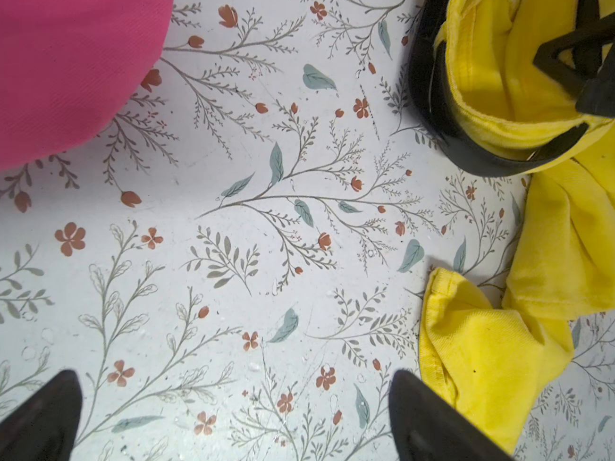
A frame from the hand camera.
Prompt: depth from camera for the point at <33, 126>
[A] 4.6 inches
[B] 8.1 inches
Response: [A]

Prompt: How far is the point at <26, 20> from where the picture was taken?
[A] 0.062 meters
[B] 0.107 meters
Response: [B]

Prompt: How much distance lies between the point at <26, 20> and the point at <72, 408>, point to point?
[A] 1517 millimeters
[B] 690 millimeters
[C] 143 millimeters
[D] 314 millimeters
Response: [C]

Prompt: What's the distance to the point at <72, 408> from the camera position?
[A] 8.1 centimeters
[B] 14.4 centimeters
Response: [A]

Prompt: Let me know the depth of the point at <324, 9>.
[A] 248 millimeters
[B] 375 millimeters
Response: [A]

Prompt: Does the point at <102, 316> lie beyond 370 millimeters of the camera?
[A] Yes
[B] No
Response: [B]

